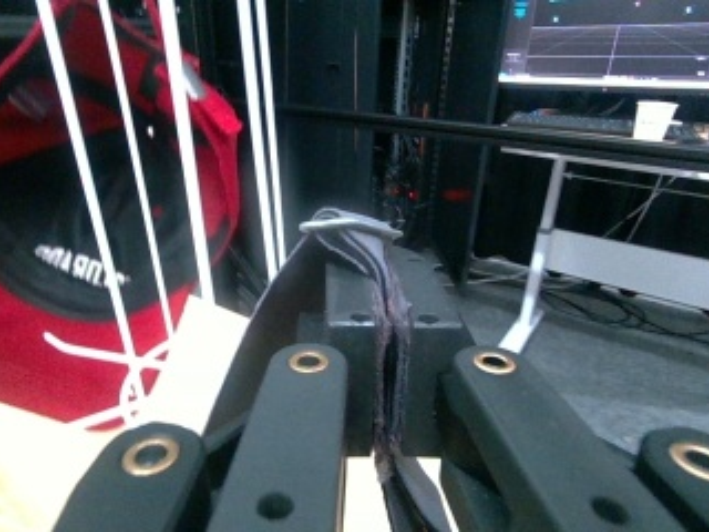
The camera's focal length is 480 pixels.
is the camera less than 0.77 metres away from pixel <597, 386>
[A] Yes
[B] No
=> [B] No
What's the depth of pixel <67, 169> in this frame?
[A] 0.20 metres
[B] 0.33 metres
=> [B] 0.33 metres
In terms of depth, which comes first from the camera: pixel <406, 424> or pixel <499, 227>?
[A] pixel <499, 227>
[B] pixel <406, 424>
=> [B] pixel <406, 424>
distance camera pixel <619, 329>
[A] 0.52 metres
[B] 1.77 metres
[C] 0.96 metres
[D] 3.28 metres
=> [B] 1.77 metres
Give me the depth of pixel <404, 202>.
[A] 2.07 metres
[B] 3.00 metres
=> [A] 2.07 metres
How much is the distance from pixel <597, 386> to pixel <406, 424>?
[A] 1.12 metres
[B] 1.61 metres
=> [B] 1.61 metres
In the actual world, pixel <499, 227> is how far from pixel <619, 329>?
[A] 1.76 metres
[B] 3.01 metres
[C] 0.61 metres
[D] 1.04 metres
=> [C] 0.61 metres
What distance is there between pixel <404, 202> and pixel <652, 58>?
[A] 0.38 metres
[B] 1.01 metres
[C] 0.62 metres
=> [B] 1.01 metres
